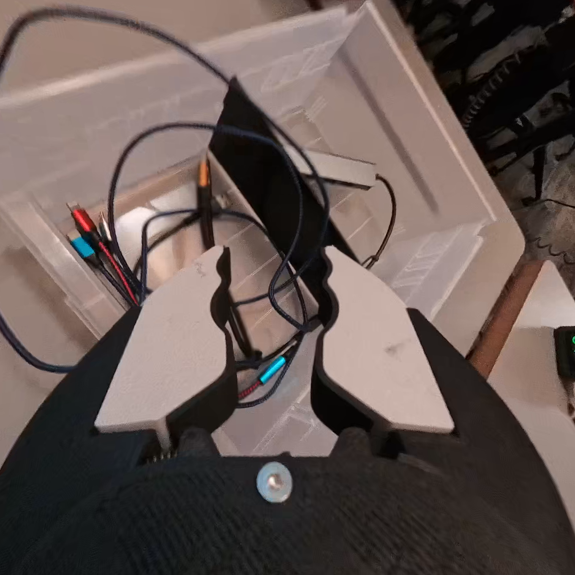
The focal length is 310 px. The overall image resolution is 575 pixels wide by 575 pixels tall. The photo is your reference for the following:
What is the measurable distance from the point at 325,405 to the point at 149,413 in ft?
0.130

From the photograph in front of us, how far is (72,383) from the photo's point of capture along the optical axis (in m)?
0.069

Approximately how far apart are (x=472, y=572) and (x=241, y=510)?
3.2 centimetres

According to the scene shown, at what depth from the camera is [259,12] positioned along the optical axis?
30.8 cm

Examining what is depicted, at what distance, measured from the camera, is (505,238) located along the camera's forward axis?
0.487 meters

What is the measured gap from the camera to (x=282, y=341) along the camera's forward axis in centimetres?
26.6

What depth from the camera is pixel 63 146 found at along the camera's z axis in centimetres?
14.3

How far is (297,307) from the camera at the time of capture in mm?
279

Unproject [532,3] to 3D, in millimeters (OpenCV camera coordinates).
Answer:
(875, -1021, 1074)

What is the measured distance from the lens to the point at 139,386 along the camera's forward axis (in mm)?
69

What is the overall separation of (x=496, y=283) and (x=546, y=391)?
0.155 meters

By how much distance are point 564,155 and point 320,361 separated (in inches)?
135.10

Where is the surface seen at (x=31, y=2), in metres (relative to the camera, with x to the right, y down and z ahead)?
(-0.187, -0.208, 0.202)

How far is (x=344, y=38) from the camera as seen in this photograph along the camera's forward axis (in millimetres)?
249

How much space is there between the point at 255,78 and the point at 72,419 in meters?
0.230

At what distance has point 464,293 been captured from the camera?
0.410 m

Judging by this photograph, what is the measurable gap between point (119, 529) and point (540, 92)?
2057 millimetres

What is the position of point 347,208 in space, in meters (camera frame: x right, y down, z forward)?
(0.064, -0.087, 0.329)
